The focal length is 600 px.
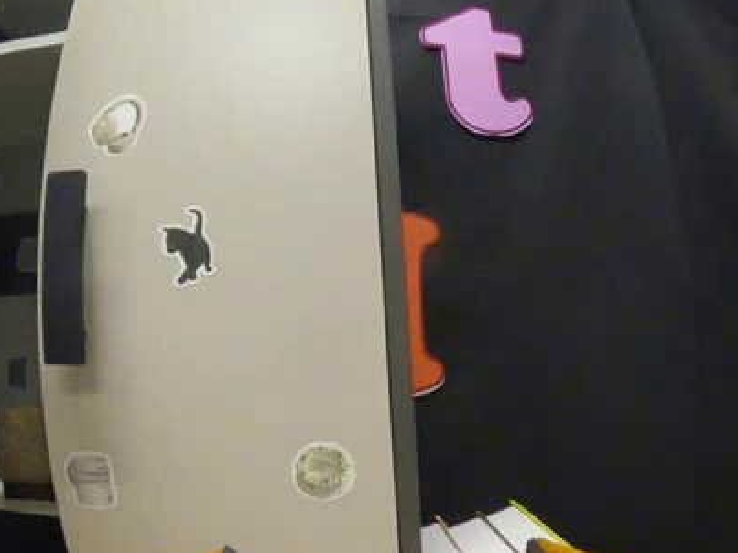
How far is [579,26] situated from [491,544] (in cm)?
103.8

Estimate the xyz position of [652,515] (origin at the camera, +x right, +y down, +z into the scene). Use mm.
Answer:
(475, 456, 827)

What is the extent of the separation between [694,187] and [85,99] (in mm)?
957

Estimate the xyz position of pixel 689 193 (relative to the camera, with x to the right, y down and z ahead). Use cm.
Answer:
(57.5, -17.0, 93.3)

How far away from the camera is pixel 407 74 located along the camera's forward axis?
3.158 feet

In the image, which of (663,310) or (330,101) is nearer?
(330,101)

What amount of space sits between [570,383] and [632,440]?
157 mm

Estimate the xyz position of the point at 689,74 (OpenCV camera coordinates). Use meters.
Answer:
(0.606, -0.436, 0.932)

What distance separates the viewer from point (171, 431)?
38.3 centimetres

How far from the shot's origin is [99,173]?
1.317 feet

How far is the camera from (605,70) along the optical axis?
3.243 ft

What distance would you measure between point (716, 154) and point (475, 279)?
0.50 meters

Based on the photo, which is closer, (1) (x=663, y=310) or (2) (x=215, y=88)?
(2) (x=215, y=88)

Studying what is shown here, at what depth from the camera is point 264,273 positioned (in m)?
0.41

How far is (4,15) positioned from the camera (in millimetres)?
598

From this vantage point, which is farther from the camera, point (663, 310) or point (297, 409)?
point (663, 310)

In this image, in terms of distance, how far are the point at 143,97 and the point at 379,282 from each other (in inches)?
9.66

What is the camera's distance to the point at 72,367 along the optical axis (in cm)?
38.2

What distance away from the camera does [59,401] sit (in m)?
0.38

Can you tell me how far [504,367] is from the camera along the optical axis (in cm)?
89.3

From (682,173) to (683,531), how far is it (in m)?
0.73
